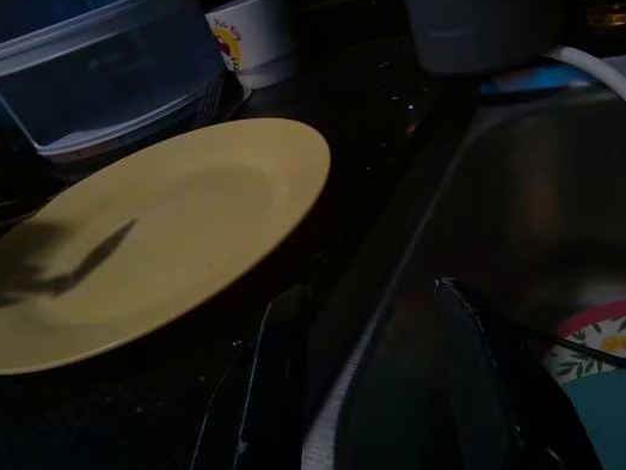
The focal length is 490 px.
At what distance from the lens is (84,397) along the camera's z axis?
19.3cm

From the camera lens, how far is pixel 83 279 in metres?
0.263

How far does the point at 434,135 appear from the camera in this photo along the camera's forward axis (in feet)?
1.021

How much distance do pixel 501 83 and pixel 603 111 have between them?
0.076 metres

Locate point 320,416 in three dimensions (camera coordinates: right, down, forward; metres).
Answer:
(0.003, 0.069, 0.186)

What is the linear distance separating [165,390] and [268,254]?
0.071 meters

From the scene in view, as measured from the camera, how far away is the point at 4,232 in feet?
1.135

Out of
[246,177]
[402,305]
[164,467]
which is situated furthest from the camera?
[246,177]

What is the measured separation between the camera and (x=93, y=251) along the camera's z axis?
0.965ft

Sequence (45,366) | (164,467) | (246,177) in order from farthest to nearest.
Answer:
(246,177) → (45,366) → (164,467)

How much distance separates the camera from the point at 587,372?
0.343 m

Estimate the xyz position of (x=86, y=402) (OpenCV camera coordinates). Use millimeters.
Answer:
(-86, 64, 190)

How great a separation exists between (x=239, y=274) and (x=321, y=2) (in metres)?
0.384

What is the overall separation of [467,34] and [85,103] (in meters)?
0.369

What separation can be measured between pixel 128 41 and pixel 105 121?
85 millimetres

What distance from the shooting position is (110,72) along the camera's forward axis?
0.470 metres

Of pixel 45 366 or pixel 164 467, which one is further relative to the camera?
pixel 45 366

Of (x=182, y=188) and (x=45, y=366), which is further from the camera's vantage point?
(x=182, y=188)

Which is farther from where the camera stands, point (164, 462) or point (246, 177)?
point (246, 177)

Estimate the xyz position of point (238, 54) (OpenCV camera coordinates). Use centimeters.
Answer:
(-7.2, -17.6, 47.1)

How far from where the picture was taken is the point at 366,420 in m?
0.198

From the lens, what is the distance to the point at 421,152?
0.970 feet

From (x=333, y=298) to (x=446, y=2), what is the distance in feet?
0.778
